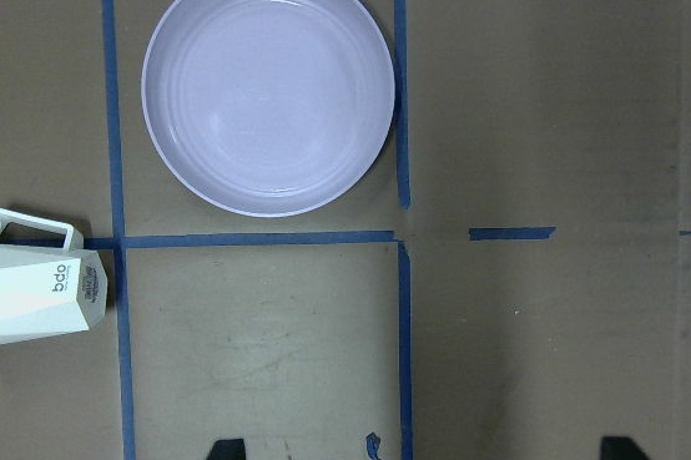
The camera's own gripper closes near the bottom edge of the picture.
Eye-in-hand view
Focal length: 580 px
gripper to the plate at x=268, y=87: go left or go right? left
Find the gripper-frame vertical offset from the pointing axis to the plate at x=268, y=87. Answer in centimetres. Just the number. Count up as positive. 14.6
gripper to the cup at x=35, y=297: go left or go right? left
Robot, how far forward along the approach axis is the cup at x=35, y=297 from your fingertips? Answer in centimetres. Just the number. 26.3
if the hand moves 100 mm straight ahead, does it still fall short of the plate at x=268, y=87 Yes.
